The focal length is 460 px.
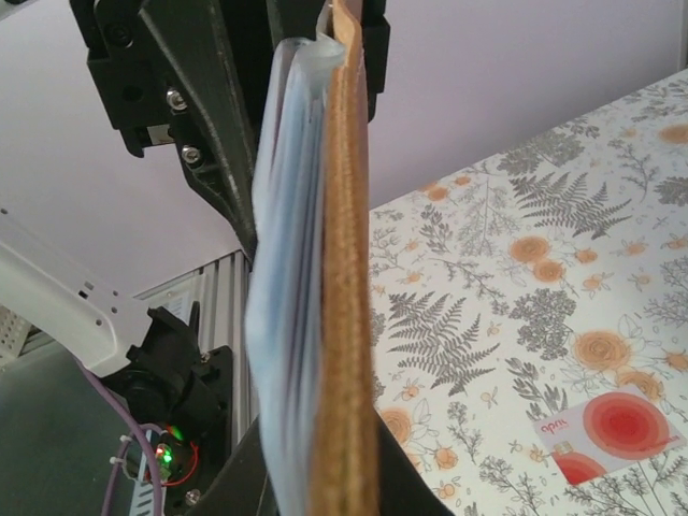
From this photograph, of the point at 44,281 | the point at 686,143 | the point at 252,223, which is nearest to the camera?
the point at 252,223

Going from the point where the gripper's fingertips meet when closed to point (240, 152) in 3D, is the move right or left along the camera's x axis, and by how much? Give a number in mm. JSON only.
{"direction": "left", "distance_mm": 21}

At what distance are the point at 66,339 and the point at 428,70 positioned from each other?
0.540 meters

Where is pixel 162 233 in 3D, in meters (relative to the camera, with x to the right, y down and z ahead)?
(-0.287, -0.038, 0.712)

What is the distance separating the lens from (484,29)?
61.2cm

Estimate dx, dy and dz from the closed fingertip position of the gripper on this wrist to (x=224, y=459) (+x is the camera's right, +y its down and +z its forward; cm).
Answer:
(-11.6, 16.8, 35.8)

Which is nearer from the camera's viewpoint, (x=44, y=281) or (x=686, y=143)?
(x=44, y=281)

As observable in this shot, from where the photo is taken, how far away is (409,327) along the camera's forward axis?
1.662 feet

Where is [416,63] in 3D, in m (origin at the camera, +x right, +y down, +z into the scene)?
(0.096, -0.259, 0.624)

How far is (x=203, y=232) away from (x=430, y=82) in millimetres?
406

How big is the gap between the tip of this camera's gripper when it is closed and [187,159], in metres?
0.102

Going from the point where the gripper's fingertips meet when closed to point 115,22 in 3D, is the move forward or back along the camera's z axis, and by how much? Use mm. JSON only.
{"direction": "forward", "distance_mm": 37}

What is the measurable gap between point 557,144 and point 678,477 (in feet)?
1.447

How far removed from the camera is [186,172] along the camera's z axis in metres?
0.157

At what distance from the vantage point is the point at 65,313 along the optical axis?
1.186ft

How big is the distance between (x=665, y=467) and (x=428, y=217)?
377mm

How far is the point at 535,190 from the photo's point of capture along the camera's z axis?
0.590 metres

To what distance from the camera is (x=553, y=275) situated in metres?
0.485

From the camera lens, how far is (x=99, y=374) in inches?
15.69

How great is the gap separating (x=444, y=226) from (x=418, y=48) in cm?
23.6

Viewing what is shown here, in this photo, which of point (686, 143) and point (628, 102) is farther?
point (628, 102)

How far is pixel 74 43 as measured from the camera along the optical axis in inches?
21.22

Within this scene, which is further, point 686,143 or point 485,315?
point 686,143

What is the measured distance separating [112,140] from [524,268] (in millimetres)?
549

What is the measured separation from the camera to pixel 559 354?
42.0cm

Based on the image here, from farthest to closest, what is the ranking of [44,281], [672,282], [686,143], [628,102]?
[628,102] → [686,143] → [672,282] → [44,281]

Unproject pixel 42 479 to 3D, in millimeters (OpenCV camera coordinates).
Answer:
(-372, 274, 539)
